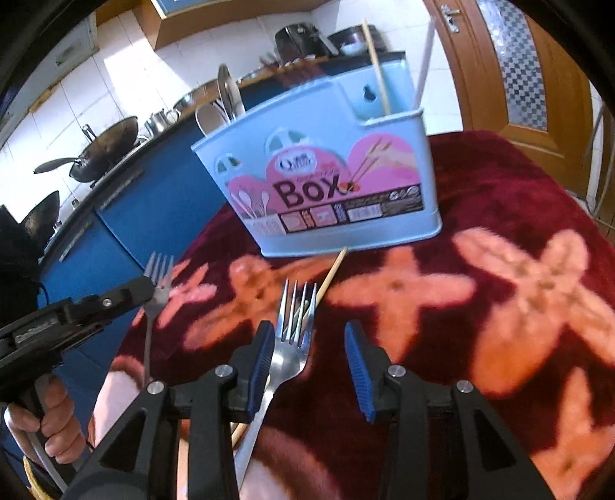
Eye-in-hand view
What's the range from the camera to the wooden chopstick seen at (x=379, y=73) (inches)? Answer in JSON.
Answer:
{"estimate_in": 5.4}
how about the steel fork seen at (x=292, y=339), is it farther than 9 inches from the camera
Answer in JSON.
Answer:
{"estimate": false}
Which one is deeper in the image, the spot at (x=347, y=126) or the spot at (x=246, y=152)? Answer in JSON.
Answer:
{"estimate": "spot at (x=246, y=152)"}
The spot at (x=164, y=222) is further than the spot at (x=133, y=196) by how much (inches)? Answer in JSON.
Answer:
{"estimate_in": 3.2}
